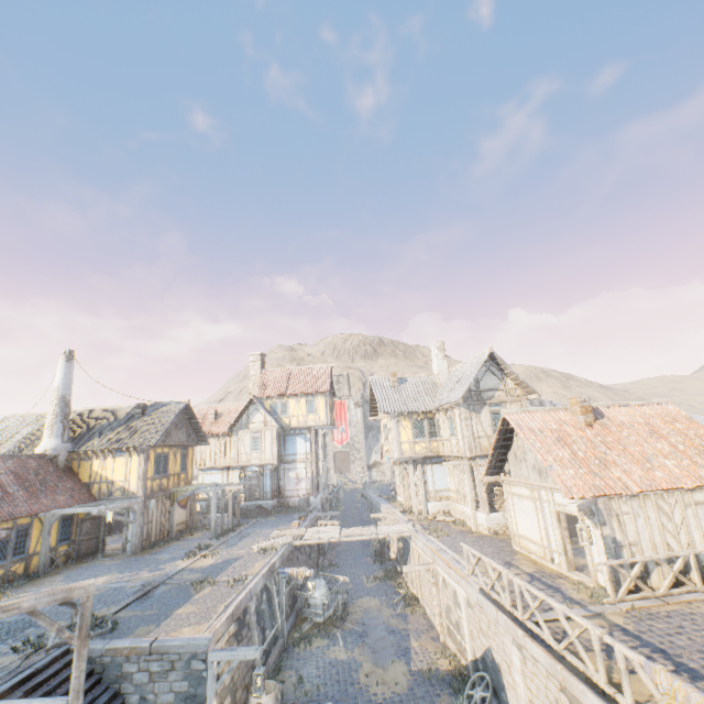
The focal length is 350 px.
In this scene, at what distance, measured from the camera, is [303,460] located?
31.5 metres

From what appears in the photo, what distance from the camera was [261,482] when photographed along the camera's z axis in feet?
99.9

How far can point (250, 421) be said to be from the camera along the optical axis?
3206cm

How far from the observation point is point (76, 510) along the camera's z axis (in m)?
17.7

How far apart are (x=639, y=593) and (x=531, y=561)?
4.21 m

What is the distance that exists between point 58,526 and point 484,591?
2098 cm

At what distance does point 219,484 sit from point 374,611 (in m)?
12.9

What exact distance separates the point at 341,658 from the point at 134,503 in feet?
45.0

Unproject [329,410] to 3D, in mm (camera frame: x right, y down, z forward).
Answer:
(-2054, 5360, 32062)

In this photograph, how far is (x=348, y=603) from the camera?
19281 mm

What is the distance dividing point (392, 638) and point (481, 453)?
9760 mm

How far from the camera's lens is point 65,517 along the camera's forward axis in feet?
62.2

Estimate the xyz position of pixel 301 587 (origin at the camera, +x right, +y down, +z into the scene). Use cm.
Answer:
(-289, 1365, 2036)

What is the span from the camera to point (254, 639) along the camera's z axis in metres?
13.1

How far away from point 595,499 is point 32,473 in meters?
26.0

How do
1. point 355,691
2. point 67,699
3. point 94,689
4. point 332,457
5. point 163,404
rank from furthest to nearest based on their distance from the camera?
point 332,457
point 163,404
point 355,691
point 94,689
point 67,699

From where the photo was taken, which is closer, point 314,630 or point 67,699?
point 67,699

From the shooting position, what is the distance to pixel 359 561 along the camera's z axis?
26031mm

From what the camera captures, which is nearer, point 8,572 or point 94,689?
point 94,689

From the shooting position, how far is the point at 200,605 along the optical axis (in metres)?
12.4

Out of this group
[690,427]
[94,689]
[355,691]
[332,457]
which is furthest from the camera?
[332,457]

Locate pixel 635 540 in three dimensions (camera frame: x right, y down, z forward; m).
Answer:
(8.94, 5.95, 11.11)

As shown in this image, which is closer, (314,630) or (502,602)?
(502,602)
